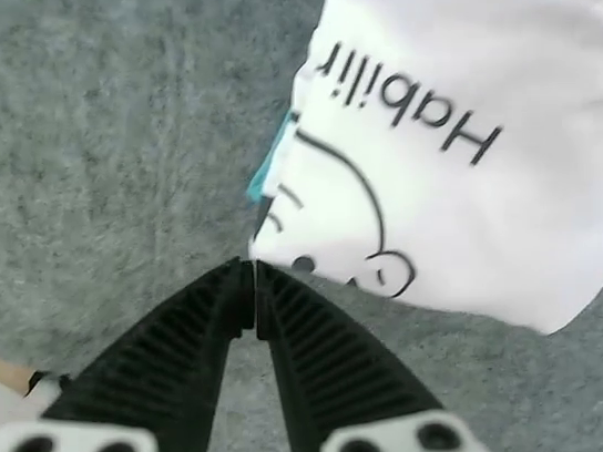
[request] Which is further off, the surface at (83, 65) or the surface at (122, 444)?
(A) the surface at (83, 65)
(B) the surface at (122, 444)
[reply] (A)
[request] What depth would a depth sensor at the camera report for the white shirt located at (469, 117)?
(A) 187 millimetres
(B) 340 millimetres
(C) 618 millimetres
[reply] (A)
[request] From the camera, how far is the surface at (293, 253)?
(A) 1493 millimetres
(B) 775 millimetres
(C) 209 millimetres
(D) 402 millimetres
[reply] (C)
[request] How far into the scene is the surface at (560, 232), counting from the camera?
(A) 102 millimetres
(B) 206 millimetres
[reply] (B)
